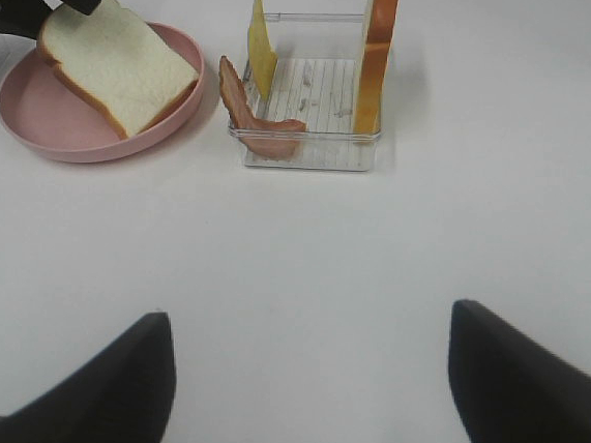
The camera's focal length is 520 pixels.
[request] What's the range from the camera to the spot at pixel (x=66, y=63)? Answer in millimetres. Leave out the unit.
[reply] 494
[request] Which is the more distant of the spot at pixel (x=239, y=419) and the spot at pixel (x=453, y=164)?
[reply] spot at pixel (x=453, y=164)
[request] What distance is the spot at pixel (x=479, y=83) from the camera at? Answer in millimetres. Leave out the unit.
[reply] 536
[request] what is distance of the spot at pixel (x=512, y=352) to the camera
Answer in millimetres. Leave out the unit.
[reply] 92
